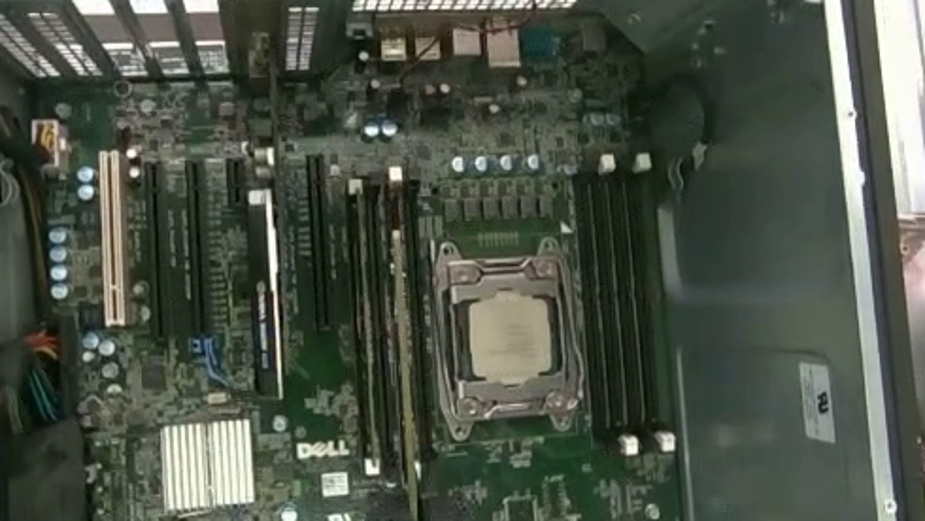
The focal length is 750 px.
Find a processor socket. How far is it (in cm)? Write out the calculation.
Location: (504, 338)
Edge pixels: (505, 259), (511, 417)
Apparent size = √((511 − 505)² + (417 − 259)²) = 158 px
Real size ≈ 8.3 cm
Depth = focal length × real size ÷ apparent size = 750 × 8.3 ÷ 158 = 39.4 cm
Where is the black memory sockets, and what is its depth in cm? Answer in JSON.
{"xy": [376, 327], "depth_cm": 38.7}
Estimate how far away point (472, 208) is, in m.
0.40
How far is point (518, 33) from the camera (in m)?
0.39
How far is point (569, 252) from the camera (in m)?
0.41
